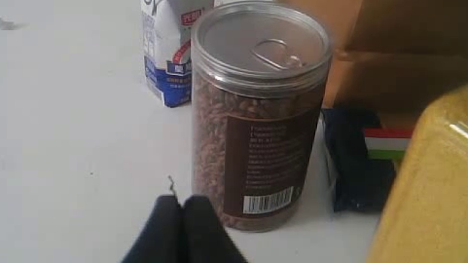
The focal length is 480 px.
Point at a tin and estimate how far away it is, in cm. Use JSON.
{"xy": [259, 114], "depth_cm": 23.9}
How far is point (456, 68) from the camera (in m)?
0.354
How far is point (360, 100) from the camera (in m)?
0.365
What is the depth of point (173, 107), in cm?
39.8
